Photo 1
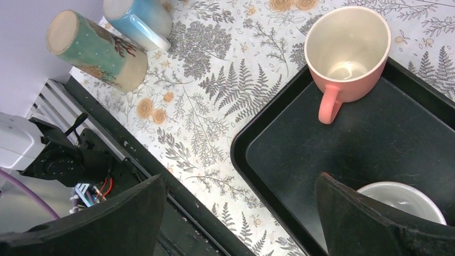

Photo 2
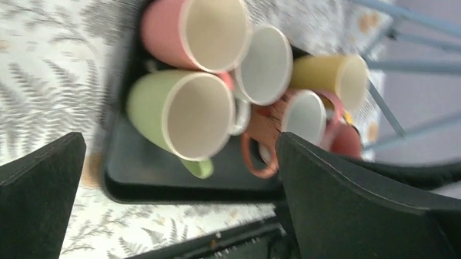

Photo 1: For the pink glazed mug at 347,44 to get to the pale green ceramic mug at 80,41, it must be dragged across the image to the left.
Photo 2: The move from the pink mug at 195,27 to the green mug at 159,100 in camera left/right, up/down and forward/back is 34 millimetres to the left, 81 millimetres down and 82 millimetres back.
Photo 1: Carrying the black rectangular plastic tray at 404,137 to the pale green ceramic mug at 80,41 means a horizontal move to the left in the frame.
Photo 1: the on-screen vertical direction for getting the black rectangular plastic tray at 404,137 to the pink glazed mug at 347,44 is up
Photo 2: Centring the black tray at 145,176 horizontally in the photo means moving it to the right.
